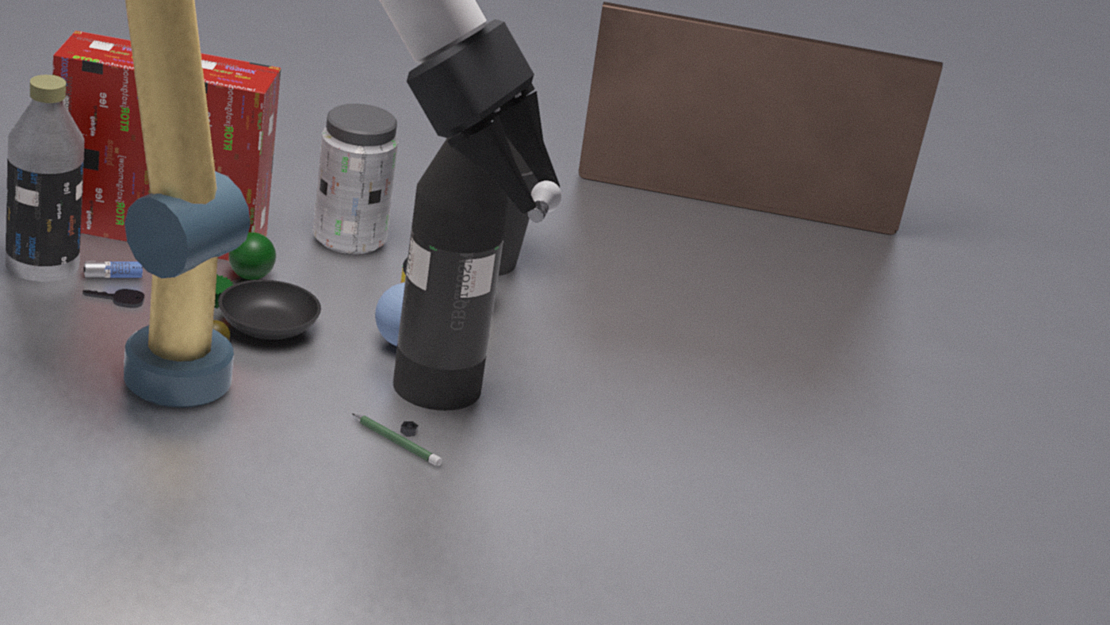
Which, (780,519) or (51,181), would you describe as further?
(51,181)

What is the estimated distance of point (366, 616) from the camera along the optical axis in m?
1.588

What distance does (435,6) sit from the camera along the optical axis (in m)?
1.495

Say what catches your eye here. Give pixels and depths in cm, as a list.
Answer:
- pen [399, 439]: 178.7 cm
- jar [355, 178]: 202.2 cm

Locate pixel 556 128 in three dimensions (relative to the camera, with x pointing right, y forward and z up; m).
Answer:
(0.001, 2.383, 0.199)

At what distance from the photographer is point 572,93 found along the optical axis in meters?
2.473

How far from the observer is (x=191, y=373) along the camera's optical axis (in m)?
1.780

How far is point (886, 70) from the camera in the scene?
7.007 ft

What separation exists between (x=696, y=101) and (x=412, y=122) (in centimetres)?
32.8

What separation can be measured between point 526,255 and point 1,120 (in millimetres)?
553

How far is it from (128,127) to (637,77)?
20.29 inches

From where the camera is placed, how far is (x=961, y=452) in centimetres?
190.6

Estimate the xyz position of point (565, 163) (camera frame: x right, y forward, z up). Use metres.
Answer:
(0.011, 2.307, 0.156)

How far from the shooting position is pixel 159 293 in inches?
69.54

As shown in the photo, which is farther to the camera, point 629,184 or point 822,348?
point 629,184

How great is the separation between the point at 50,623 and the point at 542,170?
46.7cm

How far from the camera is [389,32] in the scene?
255.2 centimetres

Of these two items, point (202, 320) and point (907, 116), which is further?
point (907, 116)
